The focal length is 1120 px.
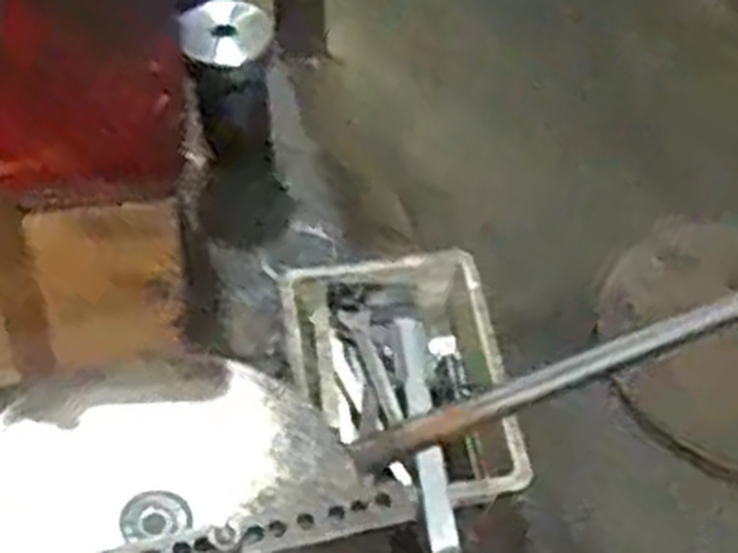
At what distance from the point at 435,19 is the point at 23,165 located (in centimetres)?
163.5

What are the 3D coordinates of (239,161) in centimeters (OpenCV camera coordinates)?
(-9.8, -8.6, 83.9)

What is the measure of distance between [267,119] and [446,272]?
19.3 cm

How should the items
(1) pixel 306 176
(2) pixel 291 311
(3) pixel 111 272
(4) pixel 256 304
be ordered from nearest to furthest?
(3) pixel 111 272 < (2) pixel 291 311 < (4) pixel 256 304 < (1) pixel 306 176

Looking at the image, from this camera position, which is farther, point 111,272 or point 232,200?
point 232,200

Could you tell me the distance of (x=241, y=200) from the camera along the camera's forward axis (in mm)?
847

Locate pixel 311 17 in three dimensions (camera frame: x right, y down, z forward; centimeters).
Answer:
(-4.9, -21.5, 94.3)

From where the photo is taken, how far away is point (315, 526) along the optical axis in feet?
1.585

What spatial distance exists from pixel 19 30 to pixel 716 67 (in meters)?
1.859

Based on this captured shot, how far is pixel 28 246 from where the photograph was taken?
1.977 ft

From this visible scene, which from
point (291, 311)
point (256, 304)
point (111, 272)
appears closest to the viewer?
point (111, 272)

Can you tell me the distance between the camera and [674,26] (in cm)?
221.2

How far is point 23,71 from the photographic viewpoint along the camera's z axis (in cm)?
52.0

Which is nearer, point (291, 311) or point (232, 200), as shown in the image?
point (291, 311)

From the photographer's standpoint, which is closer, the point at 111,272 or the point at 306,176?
the point at 111,272

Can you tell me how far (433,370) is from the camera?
710mm

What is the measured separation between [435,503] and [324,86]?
1.908 feet

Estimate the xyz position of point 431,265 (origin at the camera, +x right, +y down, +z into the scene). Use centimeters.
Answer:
(4.0, -0.7, 74.1)

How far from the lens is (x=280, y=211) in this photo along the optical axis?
0.856 meters

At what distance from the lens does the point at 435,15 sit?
2.117 meters

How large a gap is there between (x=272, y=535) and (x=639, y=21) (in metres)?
1.892

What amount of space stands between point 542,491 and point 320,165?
72.1 centimetres

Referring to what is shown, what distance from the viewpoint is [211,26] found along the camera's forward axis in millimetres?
763
